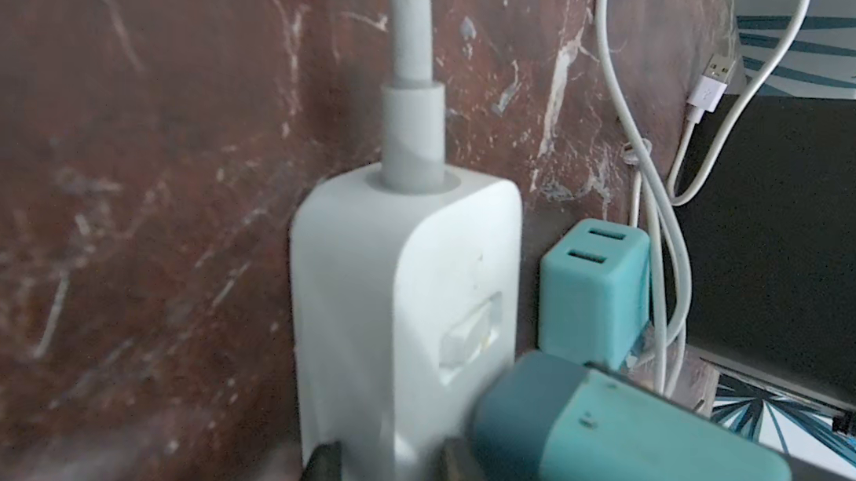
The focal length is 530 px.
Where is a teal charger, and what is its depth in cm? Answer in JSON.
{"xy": [595, 268], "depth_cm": 16.7}
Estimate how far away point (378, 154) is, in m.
0.108
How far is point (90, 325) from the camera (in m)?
0.070
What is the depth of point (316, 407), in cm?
9.5
